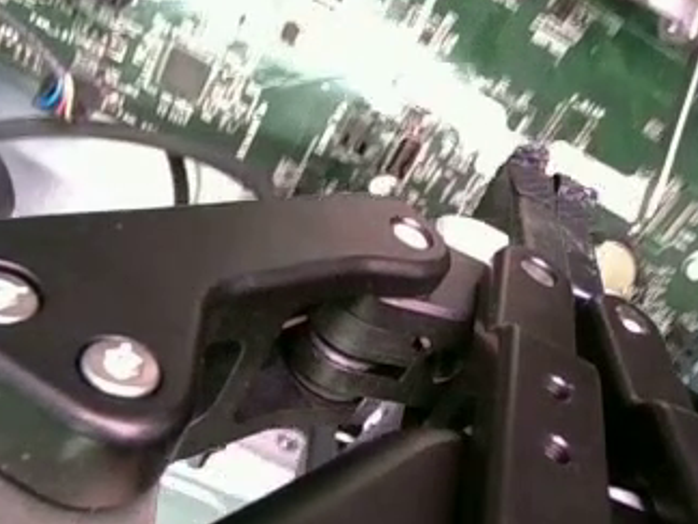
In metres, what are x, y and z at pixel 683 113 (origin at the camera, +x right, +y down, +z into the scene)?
(0.085, -0.038, 0.210)

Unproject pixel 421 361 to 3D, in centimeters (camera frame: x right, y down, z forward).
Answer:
(1.0, 1.3, 11.2)

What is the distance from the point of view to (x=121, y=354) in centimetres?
7.5

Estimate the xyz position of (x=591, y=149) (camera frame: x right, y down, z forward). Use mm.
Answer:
(64, -30, 221)

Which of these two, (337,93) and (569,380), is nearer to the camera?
(569,380)

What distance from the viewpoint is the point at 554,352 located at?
0.323ft

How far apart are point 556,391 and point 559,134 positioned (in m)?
0.140

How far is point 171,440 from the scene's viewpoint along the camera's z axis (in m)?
0.072

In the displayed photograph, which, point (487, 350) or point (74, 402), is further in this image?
point (487, 350)

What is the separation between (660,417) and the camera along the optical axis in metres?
0.096

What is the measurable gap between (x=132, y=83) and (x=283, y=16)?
45 mm

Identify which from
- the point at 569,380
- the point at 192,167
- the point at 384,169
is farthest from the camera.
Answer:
the point at 192,167

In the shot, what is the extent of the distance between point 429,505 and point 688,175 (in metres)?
0.171

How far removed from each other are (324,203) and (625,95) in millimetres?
128

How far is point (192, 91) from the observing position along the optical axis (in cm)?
23.0

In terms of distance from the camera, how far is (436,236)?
0.118 m

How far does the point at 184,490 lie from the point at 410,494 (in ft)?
0.399

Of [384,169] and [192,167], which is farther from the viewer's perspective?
[192,167]

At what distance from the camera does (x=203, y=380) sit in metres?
0.099

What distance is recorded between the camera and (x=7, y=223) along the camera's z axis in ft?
0.273

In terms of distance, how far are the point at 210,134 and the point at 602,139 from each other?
10.4 centimetres

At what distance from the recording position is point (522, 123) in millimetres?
220

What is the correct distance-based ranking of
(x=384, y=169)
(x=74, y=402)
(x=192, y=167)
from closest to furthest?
1. (x=74, y=402)
2. (x=384, y=169)
3. (x=192, y=167)
